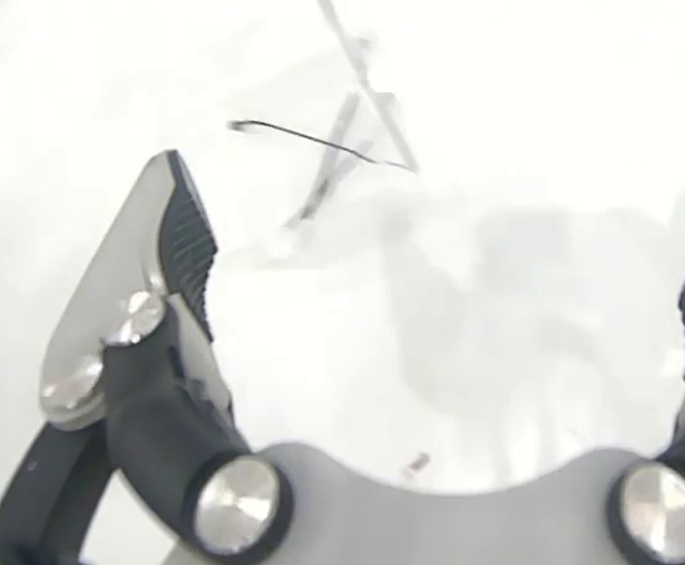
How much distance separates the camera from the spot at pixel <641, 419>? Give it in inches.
7.8 in.

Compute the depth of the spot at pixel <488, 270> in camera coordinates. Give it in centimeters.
22.2 cm.

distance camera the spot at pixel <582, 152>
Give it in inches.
7.8 in.

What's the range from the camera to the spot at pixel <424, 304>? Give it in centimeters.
23.6 cm.

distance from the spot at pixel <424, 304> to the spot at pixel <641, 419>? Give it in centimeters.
8.9 cm.

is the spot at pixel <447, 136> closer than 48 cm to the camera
Yes.

